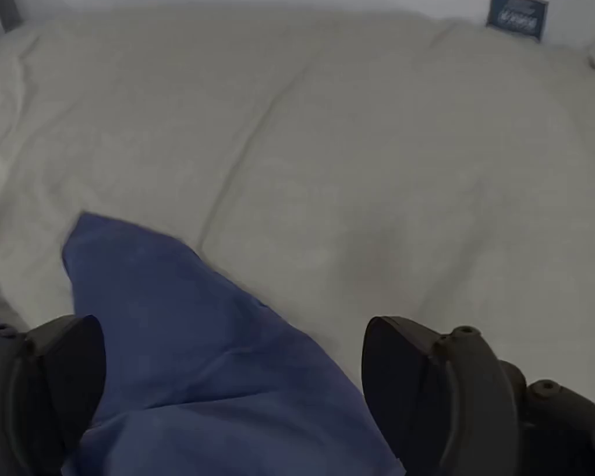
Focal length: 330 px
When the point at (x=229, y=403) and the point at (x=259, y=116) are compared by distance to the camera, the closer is the point at (x=229, y=403).
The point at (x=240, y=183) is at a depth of 12.4 inches.
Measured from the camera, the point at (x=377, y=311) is 9.6 inches away.
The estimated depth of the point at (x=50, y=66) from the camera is 19.5 inches.
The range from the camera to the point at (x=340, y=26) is 22.8 inches.
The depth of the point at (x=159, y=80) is 17.2 inches.
